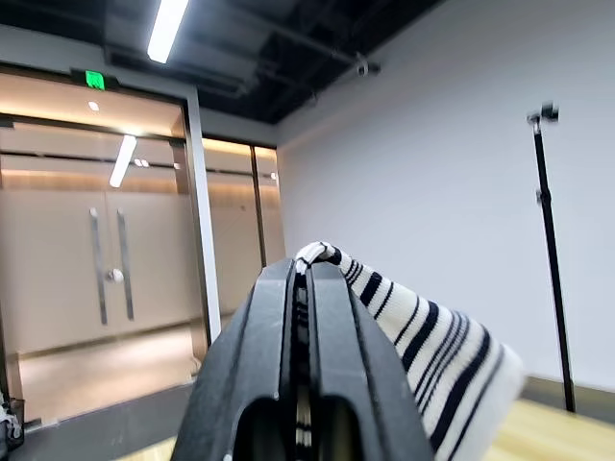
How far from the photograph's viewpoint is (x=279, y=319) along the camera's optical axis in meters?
0.067

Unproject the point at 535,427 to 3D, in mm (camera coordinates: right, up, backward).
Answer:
(476, -376, -602)

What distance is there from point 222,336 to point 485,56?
2.194 m

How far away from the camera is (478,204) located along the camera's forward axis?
173.0 centimetres

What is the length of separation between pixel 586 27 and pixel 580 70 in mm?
199

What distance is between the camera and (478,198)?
5.669 ft

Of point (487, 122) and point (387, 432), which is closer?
point (387, 432)

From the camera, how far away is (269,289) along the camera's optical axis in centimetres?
7.7

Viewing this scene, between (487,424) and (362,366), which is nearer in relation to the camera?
(362,366)

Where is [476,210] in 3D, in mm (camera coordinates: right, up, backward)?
(1003, 220, -1741)

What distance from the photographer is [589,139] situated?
53.54 inches

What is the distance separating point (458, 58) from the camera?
1.759m

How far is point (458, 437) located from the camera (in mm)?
135

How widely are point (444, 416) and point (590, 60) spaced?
1978mm

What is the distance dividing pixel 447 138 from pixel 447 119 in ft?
0.388

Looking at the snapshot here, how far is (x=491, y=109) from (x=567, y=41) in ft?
1.361

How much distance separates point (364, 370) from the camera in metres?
0.060

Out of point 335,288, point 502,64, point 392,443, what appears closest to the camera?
point 392,443

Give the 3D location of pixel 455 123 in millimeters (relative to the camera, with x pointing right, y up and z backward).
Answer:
(907, 766, -1799)

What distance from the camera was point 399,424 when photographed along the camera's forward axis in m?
0.052

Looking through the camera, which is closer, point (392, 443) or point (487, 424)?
point (392, 443)

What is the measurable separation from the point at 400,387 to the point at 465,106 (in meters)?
2.115

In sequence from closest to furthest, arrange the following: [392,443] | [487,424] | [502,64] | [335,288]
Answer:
[392,443] → [335,288] → [487,424] → [502,64]
